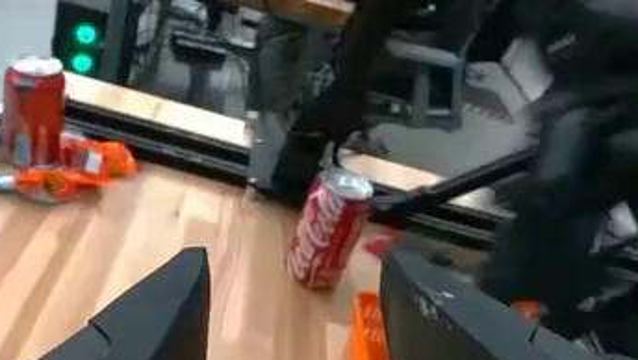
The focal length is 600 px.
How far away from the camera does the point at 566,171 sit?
1.228ft

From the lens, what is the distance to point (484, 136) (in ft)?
11.481

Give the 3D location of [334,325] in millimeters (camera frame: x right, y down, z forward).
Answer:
(14, 149, 625)

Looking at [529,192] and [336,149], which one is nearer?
[529,192]

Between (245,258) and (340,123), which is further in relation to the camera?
(340,123)

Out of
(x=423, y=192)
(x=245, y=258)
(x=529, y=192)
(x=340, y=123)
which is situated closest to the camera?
(x=529, y=192)

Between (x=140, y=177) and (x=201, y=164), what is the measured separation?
84mm

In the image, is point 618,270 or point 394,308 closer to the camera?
point 394,308

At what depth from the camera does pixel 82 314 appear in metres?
0.524

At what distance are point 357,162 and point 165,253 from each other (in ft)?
1.299

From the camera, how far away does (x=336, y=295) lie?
0.665 metres

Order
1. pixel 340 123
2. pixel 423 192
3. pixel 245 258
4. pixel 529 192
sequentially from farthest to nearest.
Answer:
pixel 423 192 → pixel 340 123 → pixel 245 258 → pixel 529 192

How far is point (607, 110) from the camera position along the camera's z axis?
37.2cm

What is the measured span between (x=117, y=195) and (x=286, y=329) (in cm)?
25.4

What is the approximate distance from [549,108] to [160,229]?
426 mm

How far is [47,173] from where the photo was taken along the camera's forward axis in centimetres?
63.0

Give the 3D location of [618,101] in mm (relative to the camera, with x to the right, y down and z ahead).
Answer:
(172, -46, 370)

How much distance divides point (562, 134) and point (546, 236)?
0.064 m

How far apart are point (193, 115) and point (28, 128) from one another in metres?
0.287

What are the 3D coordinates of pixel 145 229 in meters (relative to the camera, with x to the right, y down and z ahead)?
(-0.194, 0.055, 0.651)

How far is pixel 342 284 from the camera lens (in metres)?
0.683

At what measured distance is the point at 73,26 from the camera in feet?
6.964

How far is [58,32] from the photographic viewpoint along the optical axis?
2.154m
